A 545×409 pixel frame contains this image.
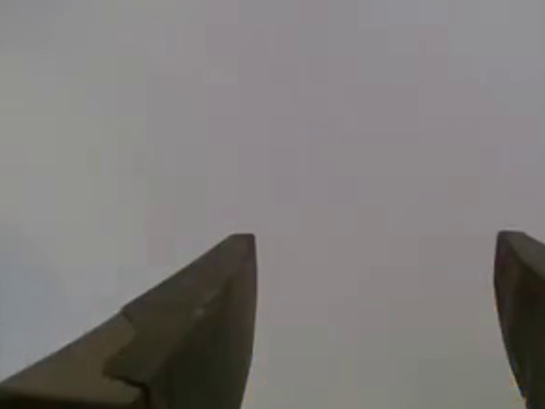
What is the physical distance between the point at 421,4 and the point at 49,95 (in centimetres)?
22.0

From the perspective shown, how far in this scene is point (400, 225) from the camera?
25.3 cm

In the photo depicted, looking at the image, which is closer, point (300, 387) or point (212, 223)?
point (300, 387)

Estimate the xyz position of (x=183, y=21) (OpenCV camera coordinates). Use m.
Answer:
(-0.049, -0.102, 0.338)

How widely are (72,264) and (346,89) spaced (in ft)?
0.533

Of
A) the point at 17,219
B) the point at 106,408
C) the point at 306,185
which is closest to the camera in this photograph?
the point at 106,408

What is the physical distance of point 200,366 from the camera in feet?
0.228

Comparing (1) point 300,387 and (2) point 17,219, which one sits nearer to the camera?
(1) point 300,387

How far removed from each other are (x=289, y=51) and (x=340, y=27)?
28 mm

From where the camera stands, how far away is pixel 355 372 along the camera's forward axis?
24.5 centimetres

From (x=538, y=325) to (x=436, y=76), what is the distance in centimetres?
19.1

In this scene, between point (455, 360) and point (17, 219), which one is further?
point (17, 219)

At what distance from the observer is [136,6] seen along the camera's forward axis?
0.357 metres

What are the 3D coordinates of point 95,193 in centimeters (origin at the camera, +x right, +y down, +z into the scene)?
(-9.1, -0.7, 32.9)

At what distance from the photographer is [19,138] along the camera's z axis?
1.198 feet

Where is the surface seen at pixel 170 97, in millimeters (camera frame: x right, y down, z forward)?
(-53, -57, 326)

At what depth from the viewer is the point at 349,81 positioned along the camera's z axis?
0.282 meters

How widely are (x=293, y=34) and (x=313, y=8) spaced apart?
0.056 ft

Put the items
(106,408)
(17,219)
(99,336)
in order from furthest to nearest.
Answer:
(17,219), (99,336), (106,408)

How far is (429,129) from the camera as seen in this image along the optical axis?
0.259m

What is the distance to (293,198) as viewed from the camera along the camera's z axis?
10.95 inches

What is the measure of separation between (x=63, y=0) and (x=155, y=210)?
16.9cm

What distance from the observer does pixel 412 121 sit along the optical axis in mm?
264
